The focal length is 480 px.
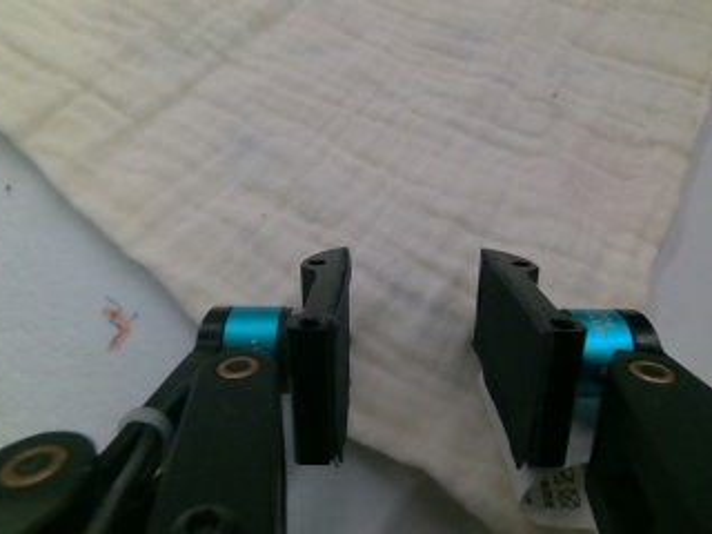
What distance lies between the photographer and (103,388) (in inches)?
4.22

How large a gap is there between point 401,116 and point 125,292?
92 mm

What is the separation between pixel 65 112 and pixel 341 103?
83 mm

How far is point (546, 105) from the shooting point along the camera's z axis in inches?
5.93

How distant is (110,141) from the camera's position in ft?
0.461

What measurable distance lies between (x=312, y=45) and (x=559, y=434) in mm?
142

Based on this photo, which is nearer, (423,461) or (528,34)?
(423,461)

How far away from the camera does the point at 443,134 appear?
14.4 cm

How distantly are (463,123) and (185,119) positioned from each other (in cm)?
8.4

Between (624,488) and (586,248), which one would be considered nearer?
(624,488)

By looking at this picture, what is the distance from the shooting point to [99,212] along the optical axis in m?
0.129

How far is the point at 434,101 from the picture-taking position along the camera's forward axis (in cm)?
15.1

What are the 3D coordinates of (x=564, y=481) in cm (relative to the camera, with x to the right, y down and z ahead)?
(3.3, 3.4, 7.5)

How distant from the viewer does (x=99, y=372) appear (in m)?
0.109

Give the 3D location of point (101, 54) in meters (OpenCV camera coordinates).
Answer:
(-0.083, -0.069, 0.158)

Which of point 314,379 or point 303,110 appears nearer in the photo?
point 314,379

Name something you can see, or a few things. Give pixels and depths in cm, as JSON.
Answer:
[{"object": "cloth", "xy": [397, 143], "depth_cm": 14.2}, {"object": "tag", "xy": [550, 490], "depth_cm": 7.6}]

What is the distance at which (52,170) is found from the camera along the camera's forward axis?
13.5 cm
